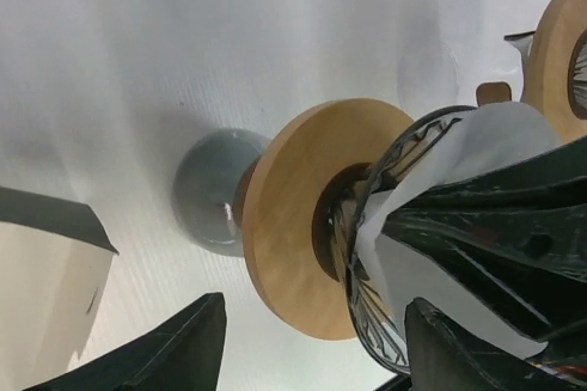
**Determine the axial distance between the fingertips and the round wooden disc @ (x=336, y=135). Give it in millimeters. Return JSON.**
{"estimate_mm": 93}

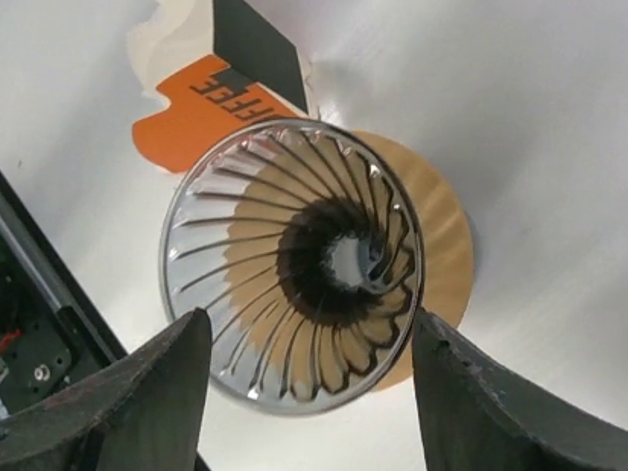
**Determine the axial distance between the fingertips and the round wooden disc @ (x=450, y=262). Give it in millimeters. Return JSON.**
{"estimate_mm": 73}

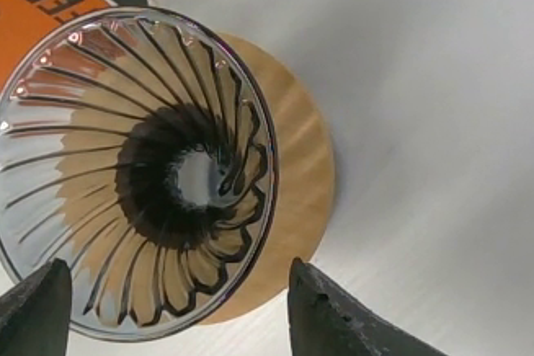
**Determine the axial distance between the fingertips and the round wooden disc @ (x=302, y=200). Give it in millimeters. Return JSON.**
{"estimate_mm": 73}

